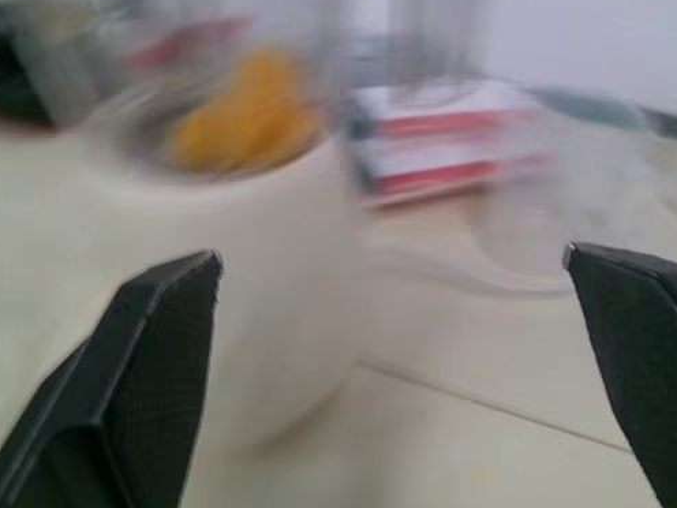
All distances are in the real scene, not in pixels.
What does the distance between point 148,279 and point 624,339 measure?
0.239 ft

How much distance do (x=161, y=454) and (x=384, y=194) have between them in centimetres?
34.6

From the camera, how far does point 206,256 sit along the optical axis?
0.10 m

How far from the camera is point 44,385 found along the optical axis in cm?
6.2

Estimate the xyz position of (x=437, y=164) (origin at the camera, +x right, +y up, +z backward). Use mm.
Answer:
(76, 68, -411)

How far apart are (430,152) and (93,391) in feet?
1.26

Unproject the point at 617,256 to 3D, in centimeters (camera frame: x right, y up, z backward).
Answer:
(4.6, 0.0, -8.9)

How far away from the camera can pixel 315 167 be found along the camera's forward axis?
0.614ft

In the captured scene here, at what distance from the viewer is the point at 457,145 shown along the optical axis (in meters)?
0.43

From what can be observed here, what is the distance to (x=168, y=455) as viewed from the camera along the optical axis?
0.234 ft

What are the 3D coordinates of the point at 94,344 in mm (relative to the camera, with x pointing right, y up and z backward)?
(-30, -11, -65)

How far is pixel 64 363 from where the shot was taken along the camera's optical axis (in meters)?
0.06

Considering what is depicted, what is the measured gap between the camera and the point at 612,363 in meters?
0.09

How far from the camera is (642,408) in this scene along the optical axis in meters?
0.08

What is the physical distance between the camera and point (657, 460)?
2.99 inches
